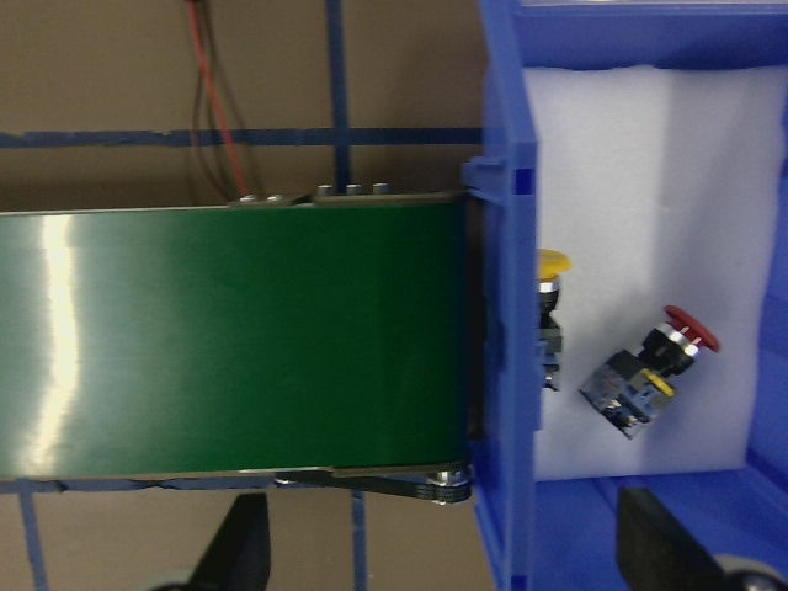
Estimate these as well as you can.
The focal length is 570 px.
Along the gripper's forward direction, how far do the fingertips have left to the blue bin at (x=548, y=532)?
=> about 6.6 inches
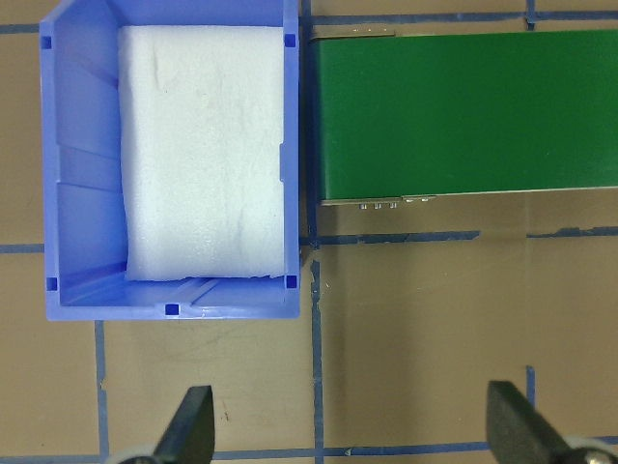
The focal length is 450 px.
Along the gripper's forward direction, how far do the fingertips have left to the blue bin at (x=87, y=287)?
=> about 9.1 inches
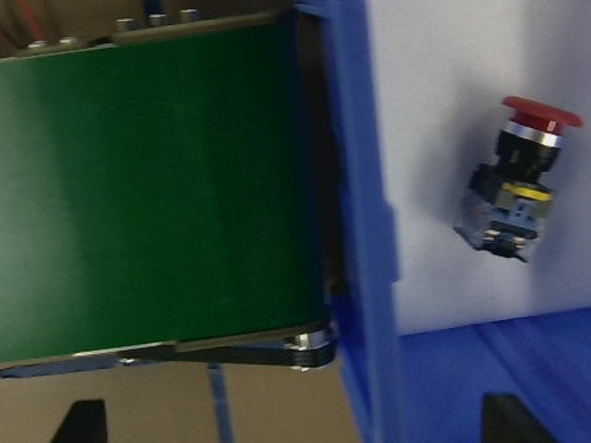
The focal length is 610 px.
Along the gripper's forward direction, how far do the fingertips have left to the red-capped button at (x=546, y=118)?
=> about 5.7 inches
